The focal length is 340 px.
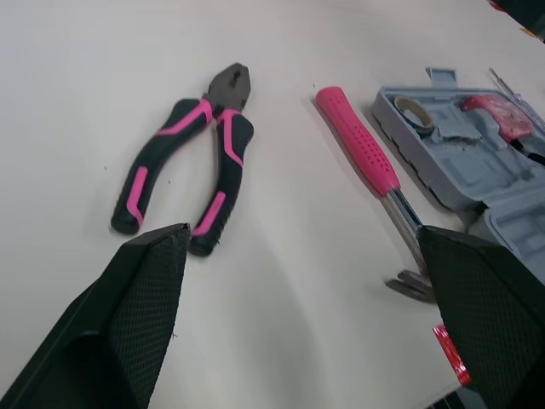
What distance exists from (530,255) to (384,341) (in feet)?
0.47

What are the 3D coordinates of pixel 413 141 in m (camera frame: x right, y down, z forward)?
(0.098, -0.047, 0.247)

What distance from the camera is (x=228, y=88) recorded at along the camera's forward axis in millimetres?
214

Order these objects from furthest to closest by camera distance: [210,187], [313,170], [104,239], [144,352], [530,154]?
[530,154], [313,170], [210,187], [104,239], [144,352]

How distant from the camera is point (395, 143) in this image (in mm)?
260

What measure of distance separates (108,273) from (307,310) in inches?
4.17

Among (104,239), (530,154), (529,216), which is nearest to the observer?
(104,239)

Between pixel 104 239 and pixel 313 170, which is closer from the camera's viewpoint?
pixel 104 239

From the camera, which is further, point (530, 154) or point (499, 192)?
point (530, 154)

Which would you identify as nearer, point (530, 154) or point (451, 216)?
point (451, 216)

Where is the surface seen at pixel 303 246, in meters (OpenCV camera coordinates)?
(0.012, 0.021, 0.174)

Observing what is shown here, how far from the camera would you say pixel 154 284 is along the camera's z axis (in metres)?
0.07

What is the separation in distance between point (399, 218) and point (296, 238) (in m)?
0.07

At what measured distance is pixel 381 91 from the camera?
269mm

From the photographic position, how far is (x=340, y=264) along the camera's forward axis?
175 mm

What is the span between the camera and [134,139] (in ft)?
0.56

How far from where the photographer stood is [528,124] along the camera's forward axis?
1.114 feet

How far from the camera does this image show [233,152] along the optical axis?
183 mm

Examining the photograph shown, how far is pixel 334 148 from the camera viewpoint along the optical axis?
22.9 centimetres

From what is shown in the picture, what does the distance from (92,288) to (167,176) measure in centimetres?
10.9

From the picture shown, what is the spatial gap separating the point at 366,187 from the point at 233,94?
105 millimetres

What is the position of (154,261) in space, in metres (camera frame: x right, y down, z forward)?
(-0.028, 0.012, 0.074)

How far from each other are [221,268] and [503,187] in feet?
0.80
